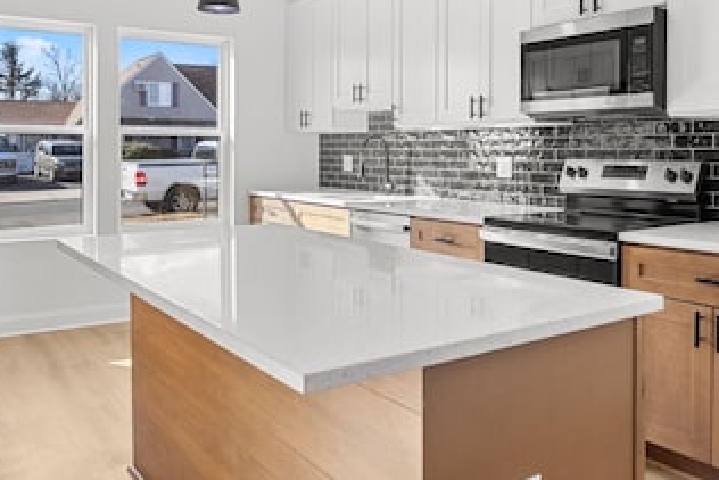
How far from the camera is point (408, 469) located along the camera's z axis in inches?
55.1

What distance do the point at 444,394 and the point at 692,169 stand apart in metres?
2.32

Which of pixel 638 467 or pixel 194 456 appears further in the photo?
pixel 194 456

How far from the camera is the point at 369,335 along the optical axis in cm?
133

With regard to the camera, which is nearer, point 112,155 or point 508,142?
point 508,142

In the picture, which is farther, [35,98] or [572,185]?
[35,98]

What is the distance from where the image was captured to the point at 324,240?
265 centimetres

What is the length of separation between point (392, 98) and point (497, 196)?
0.91m

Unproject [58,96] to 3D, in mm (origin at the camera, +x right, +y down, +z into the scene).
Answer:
(-2053, -988, 5086)

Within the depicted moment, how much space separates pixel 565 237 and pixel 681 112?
2.28ft

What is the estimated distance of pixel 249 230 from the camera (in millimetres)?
2887

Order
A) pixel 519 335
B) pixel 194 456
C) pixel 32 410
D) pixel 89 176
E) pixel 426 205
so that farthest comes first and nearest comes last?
pixel 89 176 → pixel 426 205 → pixel 32 410 → pixel 194 456 → pixel 519 335

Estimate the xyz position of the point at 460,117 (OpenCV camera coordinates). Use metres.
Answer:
(0.57, -0.69, 4.12)

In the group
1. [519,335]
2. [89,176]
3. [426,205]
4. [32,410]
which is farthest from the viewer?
[89,176]

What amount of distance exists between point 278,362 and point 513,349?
1.60ft

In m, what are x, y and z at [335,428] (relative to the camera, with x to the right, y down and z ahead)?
(-0.05, 0.39, 1.63)

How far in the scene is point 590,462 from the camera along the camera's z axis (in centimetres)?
161

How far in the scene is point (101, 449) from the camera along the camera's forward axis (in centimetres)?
320

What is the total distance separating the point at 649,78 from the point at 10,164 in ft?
13.3

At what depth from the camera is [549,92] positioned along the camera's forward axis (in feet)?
11.3

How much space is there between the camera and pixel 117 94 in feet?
17.0

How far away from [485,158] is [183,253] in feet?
8.44

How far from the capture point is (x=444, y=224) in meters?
3.84
